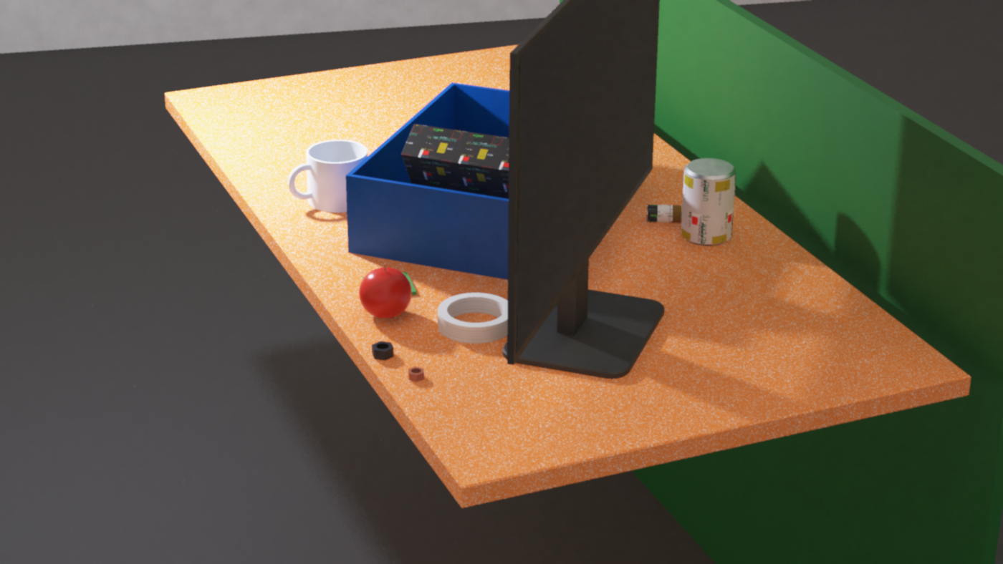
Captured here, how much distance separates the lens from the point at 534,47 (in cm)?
219.2

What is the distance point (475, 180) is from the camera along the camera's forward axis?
279.5cm

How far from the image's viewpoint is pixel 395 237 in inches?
110.24

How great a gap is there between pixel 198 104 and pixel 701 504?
110.8cm

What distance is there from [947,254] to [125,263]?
2366 millimetres

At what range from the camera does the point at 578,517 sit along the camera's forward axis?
3563mm

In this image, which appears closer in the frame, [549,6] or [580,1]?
[580,1]

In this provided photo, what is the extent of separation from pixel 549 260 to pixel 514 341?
0.14 meters

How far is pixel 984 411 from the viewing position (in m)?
2.60

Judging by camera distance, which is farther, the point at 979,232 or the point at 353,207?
the point at 353,207

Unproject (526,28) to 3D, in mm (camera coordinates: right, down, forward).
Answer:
(74, -762, 5967)

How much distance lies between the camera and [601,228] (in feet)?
8.53

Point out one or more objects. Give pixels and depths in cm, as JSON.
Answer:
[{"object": "monitor", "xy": [578, 182], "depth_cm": 245.6}, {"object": "nut", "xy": [382, 351], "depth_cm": 254.4}]

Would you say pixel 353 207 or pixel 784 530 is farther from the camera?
pixel 784 530

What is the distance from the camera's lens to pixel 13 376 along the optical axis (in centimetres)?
401.8

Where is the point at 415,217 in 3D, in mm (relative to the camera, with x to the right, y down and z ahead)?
(-121, -91, 2774)

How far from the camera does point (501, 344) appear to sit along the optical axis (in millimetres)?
2590

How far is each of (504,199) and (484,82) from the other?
78.4cm
